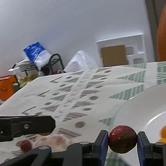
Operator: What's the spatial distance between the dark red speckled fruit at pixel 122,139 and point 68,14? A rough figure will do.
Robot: 1.9 m
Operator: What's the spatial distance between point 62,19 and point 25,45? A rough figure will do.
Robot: 0.6 m
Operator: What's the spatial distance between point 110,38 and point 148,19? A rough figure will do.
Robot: 0.4 m
